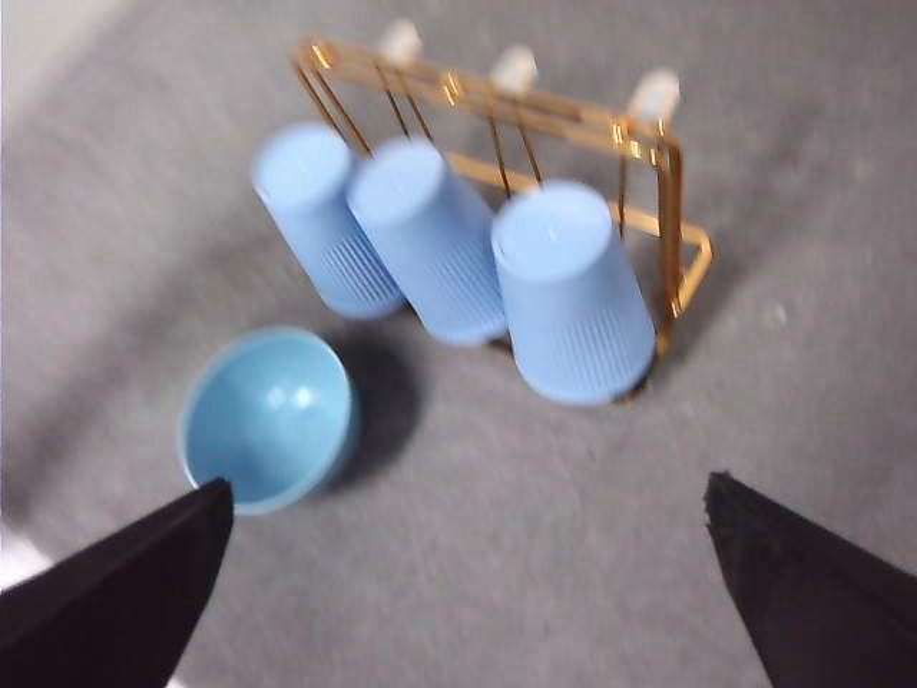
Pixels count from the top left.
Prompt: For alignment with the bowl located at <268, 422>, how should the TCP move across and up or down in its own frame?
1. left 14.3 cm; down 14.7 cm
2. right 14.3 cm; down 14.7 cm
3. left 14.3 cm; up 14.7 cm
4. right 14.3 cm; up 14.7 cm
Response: 1

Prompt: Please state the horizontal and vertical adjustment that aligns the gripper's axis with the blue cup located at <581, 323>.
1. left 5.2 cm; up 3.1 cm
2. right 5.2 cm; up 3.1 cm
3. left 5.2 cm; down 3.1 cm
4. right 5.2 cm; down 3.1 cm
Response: 4

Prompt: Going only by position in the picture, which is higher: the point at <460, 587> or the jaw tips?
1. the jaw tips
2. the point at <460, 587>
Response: 1

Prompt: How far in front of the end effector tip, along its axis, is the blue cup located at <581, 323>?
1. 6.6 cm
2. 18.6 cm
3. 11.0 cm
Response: 2

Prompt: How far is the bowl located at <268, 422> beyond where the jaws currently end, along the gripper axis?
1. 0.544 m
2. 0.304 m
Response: 2

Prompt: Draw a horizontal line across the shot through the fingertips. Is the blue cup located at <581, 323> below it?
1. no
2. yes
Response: 1

